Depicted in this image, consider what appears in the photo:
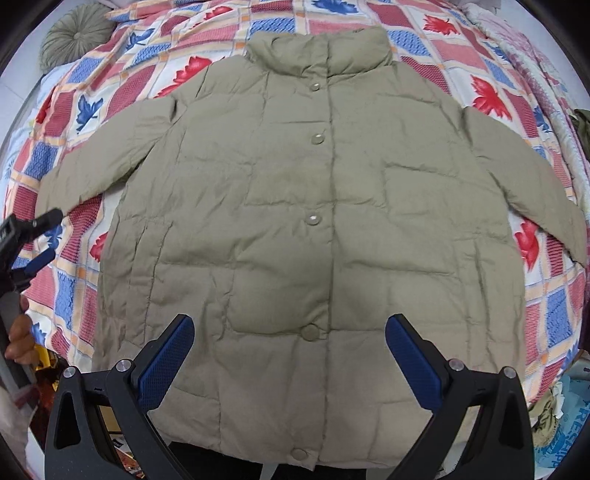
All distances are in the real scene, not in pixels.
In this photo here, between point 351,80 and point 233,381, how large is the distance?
1.290ft

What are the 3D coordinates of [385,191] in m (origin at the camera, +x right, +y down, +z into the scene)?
(0.100, -0.064, 0.216)

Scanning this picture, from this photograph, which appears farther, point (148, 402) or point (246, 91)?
point (246, 91)

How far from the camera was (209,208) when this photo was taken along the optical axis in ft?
0.717

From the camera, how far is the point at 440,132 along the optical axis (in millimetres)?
218

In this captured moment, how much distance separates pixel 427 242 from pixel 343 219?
0.296 feet

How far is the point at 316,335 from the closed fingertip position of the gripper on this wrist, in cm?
7.0

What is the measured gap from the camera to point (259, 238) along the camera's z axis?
20.4 cm

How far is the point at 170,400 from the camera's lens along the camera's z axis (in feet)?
0.584

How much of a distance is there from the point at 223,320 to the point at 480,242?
0.949ft

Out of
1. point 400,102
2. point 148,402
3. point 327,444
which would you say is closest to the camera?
point 148,402

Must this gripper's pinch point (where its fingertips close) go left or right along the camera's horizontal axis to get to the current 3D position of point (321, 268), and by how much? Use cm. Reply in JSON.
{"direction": "right", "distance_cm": 2.7}

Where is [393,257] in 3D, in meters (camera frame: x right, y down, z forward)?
(0.098, 0.004, 0.197)

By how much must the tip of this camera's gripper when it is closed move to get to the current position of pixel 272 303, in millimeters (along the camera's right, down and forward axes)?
(-15, 6, 60)

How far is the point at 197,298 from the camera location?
0.201m

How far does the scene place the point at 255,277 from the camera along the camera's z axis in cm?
19.6

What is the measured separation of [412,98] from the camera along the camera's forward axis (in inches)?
8.99

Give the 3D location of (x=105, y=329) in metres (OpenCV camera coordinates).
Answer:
(-0.239, 0.100, 0.210)

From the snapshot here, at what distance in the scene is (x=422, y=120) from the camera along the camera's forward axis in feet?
0.736

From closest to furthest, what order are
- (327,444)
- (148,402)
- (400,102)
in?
(148,402), (327,444), (400,102)

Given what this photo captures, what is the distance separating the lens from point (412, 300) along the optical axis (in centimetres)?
18.7

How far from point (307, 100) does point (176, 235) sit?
235 millimetres

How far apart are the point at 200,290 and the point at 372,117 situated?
0.282 metres

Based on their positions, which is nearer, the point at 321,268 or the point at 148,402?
the point at 148,402

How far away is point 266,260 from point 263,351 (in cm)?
7.9

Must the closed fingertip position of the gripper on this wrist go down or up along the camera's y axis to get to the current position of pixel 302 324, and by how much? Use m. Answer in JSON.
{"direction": "down", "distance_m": 0.024}
